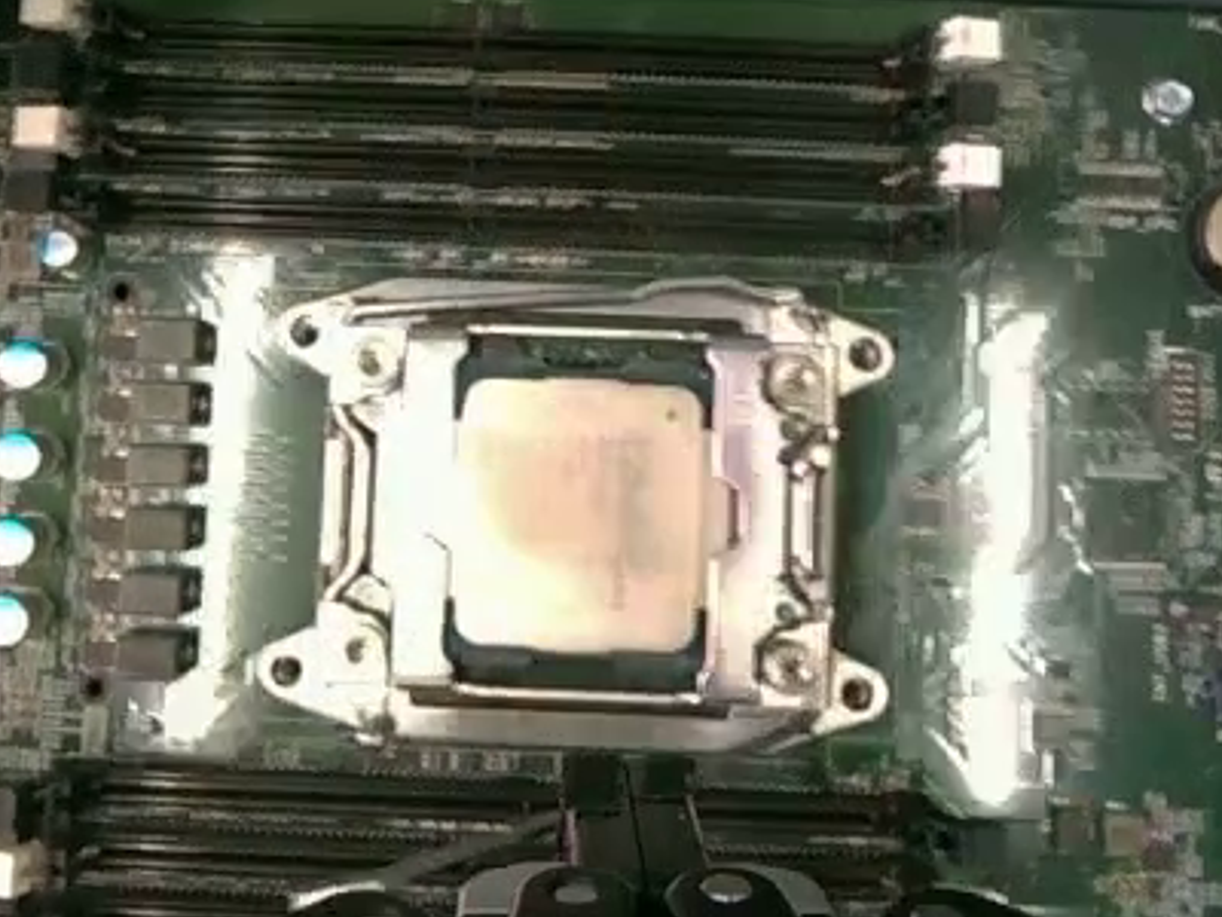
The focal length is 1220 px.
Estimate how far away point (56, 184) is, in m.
0.191
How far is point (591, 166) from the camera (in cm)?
20.6
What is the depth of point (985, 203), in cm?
19.1
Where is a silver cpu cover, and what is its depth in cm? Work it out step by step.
Location: (380, 515)
Edges: (325, 508), (838, 517)
Apparent size = sqrt((838 - 325)^2 + (517 - 508)^2) = 513 px
True size: about 8.4 cm
Depth = focal length * true size / apparent size = 1220 * 8.4 / 513 = 20.0 cm
